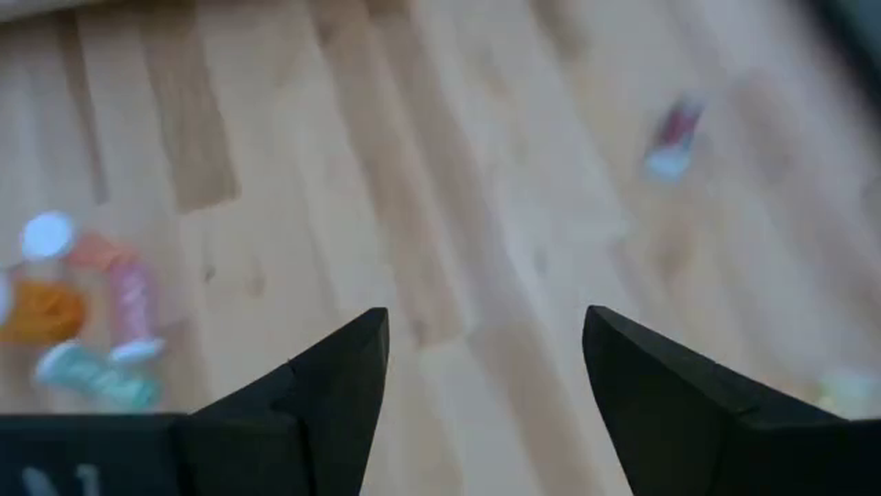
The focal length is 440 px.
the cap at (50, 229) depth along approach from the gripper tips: 139mm
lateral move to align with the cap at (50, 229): Left: 234mm
